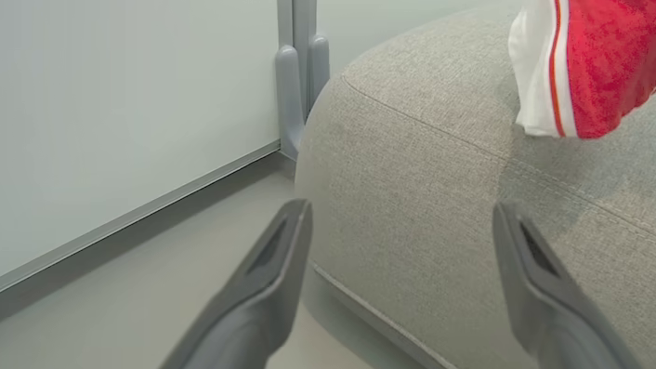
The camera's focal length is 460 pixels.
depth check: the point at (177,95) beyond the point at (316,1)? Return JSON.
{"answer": false}

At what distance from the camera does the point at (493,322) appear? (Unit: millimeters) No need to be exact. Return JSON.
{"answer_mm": 351}

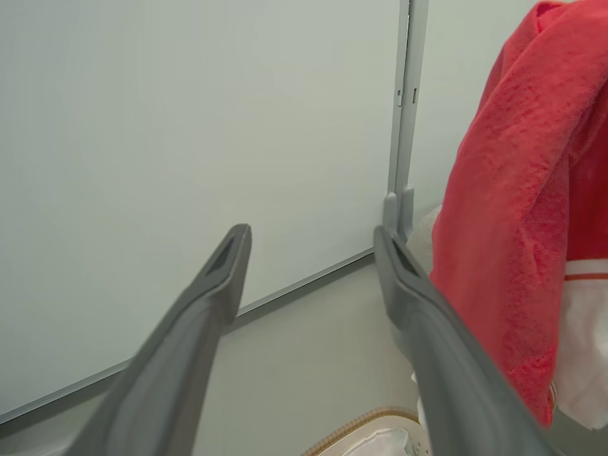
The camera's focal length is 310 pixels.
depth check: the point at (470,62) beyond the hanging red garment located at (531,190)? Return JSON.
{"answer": true}

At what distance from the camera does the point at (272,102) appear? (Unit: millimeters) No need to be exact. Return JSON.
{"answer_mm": 552}

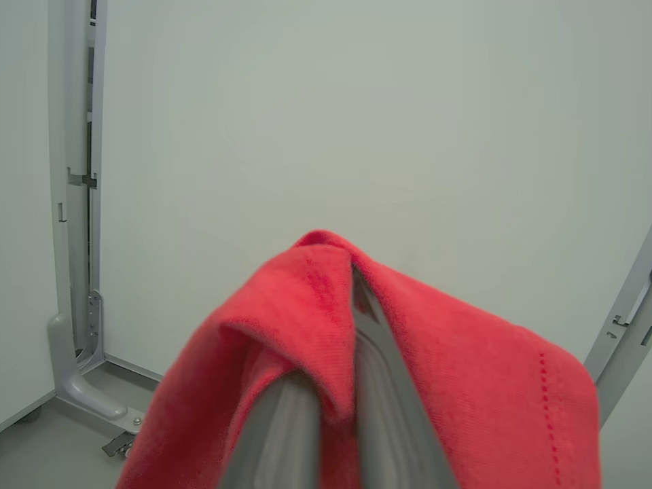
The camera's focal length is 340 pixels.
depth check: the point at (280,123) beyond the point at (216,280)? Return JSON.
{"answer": false}

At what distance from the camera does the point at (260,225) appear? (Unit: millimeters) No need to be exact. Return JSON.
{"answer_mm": 621}

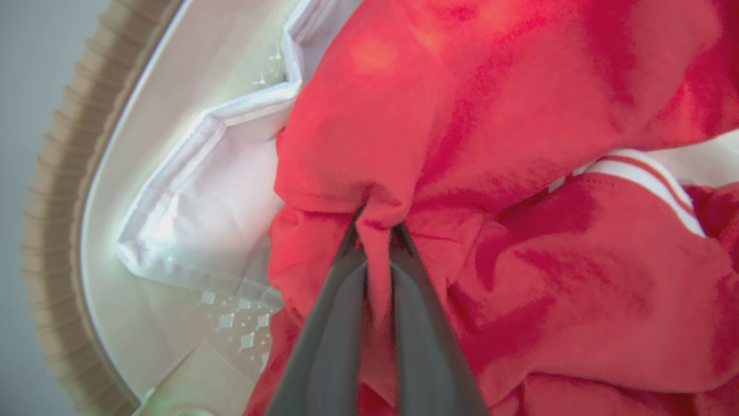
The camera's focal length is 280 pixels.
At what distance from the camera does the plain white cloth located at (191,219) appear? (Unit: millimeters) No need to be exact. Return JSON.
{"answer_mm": 107}

